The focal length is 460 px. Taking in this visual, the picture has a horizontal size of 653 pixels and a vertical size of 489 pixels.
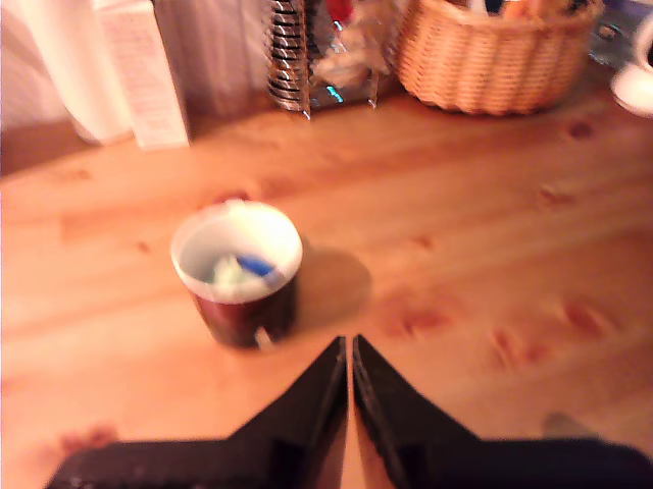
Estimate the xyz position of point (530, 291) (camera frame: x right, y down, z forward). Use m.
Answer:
(0.165, 0.038, 0.376)

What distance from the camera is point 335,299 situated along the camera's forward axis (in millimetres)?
371

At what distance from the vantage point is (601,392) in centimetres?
31.6

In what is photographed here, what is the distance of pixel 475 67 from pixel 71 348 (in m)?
0.465

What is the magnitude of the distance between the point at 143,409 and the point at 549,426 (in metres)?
0.265

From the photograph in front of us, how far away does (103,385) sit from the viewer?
319mm

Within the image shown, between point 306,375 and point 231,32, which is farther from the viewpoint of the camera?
point 231,32

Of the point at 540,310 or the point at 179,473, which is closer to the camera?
the point at 179,473

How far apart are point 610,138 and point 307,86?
0.347 metres

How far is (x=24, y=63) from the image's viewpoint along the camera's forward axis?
50.5 cm

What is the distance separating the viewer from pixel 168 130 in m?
0.505

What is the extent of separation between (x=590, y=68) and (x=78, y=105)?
0.644 m

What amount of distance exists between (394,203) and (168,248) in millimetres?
214

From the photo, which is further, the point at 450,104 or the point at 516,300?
the point at 450,104

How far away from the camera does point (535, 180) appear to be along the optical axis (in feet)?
1.553

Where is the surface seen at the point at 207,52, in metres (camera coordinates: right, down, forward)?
(-0.137, -0.225, 0.543)

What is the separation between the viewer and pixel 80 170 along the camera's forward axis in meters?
0.486

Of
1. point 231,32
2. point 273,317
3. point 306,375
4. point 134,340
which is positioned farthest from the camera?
point 231,32

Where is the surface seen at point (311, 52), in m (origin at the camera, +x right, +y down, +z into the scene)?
(-0.015, -0.213, 0.513)

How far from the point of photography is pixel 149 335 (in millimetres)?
347

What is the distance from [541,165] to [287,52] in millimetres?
297

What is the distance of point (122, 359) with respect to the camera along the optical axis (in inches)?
13.11

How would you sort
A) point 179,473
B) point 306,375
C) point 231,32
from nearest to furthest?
point 179,473 → point 306,375 → point 231,32
